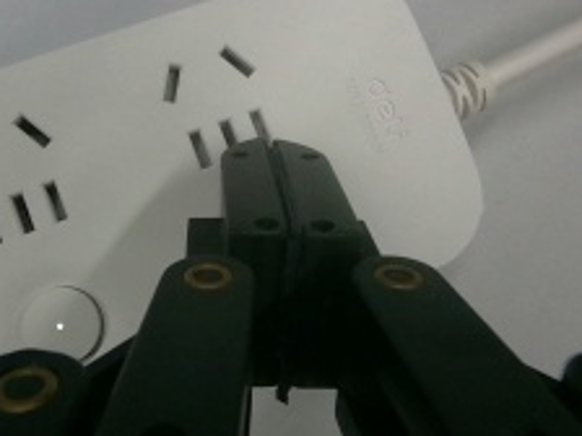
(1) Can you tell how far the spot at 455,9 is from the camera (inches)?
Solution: About 6.3 inches.
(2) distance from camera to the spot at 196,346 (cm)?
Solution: About 6.3 centimeters.
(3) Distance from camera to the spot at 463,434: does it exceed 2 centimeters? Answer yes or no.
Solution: Yes.
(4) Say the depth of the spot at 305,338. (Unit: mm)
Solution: About 85 millimeters.
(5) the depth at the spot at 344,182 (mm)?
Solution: About 115 millimeters.
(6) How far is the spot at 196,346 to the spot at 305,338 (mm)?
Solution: About 26 millimeters.
